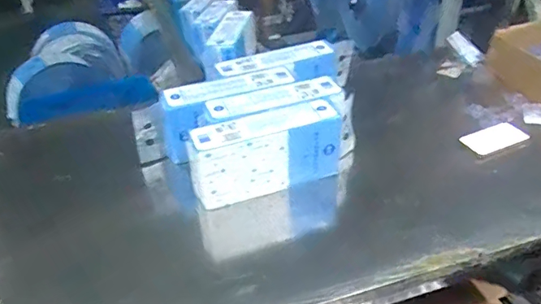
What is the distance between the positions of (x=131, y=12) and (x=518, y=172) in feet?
7.47

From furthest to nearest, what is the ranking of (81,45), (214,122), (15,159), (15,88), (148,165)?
(81,45) → (15,88) → (15,159) → (148,165) → (214,122)

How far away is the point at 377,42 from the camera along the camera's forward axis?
2318 mm

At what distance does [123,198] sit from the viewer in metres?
1.58

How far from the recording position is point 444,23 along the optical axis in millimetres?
1783

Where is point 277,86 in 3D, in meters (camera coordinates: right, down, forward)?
(0.016, -0.151, 1.062)

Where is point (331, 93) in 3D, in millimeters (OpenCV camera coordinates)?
(136, -132, 1037)

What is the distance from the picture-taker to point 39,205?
1426 mm

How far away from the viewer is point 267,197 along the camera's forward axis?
99.5 centimetres

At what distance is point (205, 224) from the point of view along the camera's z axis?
3.249 feet

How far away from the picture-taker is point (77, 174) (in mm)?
1442

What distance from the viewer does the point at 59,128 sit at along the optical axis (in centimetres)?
126.5

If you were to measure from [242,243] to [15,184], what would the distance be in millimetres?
726

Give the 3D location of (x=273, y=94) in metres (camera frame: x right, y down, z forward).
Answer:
(0.006, -0.128, 1.032)

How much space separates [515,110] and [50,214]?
1.41 meters

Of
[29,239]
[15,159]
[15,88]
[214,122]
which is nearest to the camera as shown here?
[214,122]

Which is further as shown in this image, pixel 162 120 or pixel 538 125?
pixel 538 125

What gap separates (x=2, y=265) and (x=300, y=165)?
43.41 inches

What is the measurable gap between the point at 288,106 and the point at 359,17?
1.64m

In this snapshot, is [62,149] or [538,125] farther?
[62,149]

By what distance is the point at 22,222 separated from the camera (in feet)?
4.69

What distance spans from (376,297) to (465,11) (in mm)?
1332

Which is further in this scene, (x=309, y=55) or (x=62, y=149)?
(x=62, y=149)
